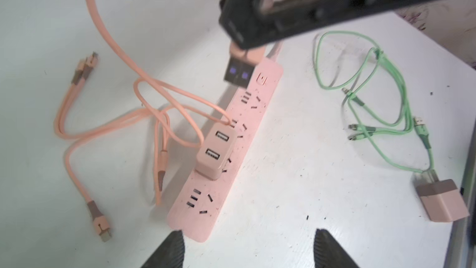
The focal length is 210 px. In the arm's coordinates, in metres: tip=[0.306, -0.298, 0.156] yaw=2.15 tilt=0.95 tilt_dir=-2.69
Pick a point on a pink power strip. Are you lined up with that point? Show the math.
Pink power strip: pixel (193, 217)
Where the gripper would land if lowered straight down: (226, 239)
Gap right in the picture ≈ -0.035 m
Gap up in the picture ≈ 0.017 m
Picture right, in the arm's axes = (cos(yaw), sin(yaw)) = (cos(2.15), sin(2.15)) = (-0.547, 0.837)
Picture up, in the arm's axes = (-sin(yaw), cos(yaw)) = (-0.837, -0.547)
Move = gap right × picture right + gap up × picture up = -0.035 × (-0.547, 0.837) + 0.017 × (-0.837, -0.547) = (0.005, -0.039) m
Goal = tip + move = (0.306, -0.298) + (0.005, -0.039) = (0.311, -0.337) m
Length of the move = √(0.005² + (-0.039)²) = 0.039 m
Lined up (within 0.02 m)? 0.039 ≥ 0.02, so no
